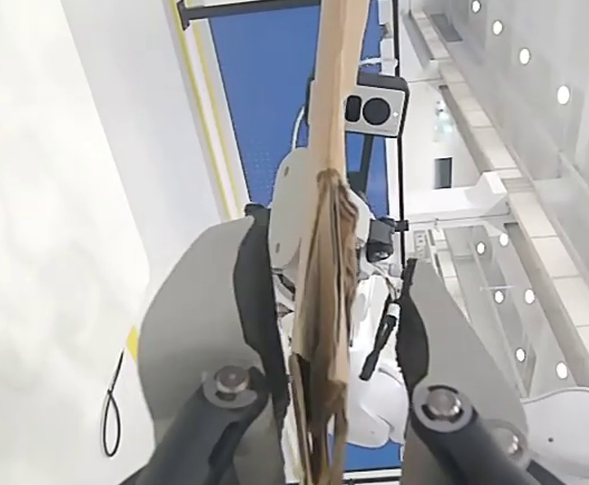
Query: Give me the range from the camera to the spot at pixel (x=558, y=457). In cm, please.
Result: Roughly 53.1 cm.
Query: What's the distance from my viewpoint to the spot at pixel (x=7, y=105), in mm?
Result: Roughly 475 mm.
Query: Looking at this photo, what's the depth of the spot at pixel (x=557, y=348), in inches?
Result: Roughly 224.3 in.
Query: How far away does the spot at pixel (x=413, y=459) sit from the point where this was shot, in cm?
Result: Roughly 8.2 cm.
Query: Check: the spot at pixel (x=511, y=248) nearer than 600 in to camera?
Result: Yes.
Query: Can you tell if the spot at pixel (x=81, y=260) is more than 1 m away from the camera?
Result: No.
